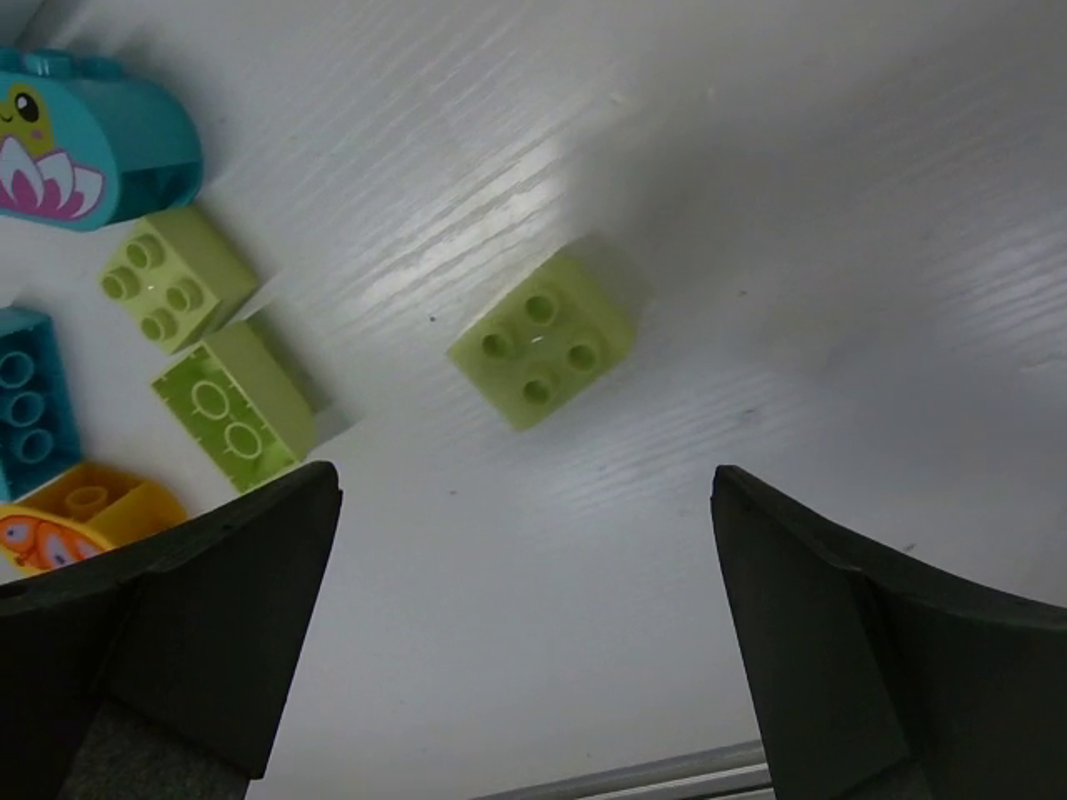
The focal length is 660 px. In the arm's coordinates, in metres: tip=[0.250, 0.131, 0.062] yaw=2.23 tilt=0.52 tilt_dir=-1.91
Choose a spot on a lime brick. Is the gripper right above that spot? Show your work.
Lime brick: at (557, 332)
Where the gripper would land: (563, 416)
Offset right in the image ≈ -0.002 m
Offset up in the image ≈ 0.024 m
Image right, in the arm's axes = (cos(yaw), sin(yaw)) = (cos(2.23), sin(2.23)) = (-0.612, 0.790)
Image up, in the arm's axes = (-sin(yaw), cos(yaw)) = (-0.790, -0.612)
Move = offset right * image right + offset up * image up = -0.002 * (-0.612, 0.790) + 0.024 * (-0.790, -0.612) = (-0.018, -0.016) m
Target = tip + move = (0.250, 0.131) + (-0.018, -0.016) = (0.232, 0.115) m
Length of the move = sqrt((-0.018)^2 + (-0.016)^2) = 0.024 m
Lined up (within 0.02 m)? 0.024 >= 0.02, so no
